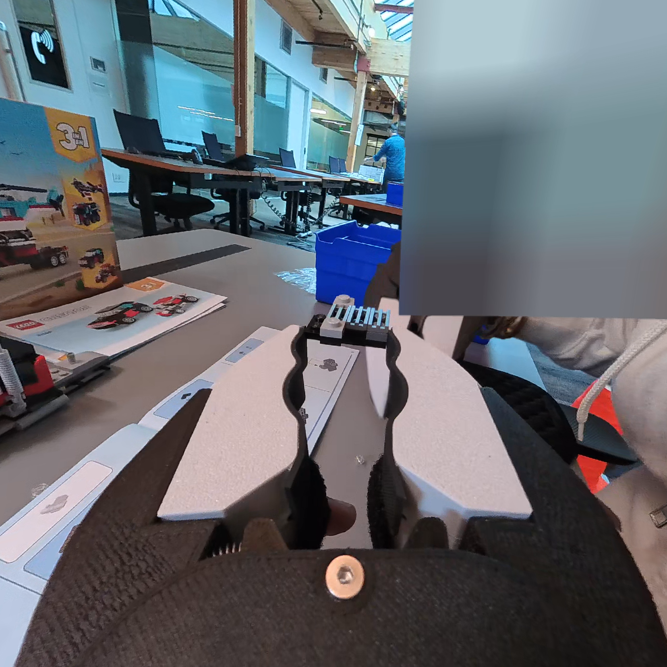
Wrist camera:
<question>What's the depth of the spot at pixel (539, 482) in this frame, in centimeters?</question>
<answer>6.3 cm</answer>
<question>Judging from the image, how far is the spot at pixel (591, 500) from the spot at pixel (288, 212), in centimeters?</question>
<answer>461.2 cm</answer>
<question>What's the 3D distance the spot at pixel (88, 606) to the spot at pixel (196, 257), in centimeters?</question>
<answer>65.4 cm</answer>
